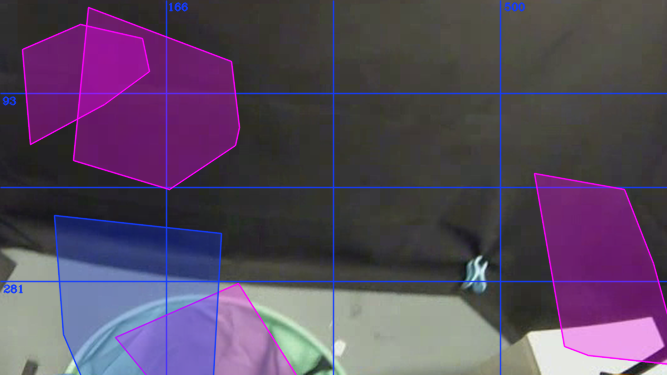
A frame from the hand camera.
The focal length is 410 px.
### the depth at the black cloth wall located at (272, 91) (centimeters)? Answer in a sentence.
Measured from the camera, the black cloth wall located at (272, 91) is 68.2 centimeters away.

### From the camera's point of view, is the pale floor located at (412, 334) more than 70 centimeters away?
yes

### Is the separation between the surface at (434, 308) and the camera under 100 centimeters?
no

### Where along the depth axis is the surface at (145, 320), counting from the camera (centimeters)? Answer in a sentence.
Seen from the camera, the surface at (145, 320) lies at a depth of 43.5 centimeters.

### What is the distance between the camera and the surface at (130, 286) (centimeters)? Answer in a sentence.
Looking through the camera, the surface at (130, 286) is about 87.9 centimeters away.

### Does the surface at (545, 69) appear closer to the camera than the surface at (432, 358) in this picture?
yes

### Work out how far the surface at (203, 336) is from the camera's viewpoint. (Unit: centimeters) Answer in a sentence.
From where the picture was taken, the surface at (203, 336) is about 53.2 centimeters away.

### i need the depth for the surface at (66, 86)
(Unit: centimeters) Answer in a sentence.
In camera coordinates, the surface at (66, 86) has a depth of 55.4 centimeters.

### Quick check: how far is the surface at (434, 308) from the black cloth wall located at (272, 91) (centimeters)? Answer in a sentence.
The real-world distance between the surface at (434, 308) and the black cloth wall located at (272, 91) is approximately 96.4 centimeters.

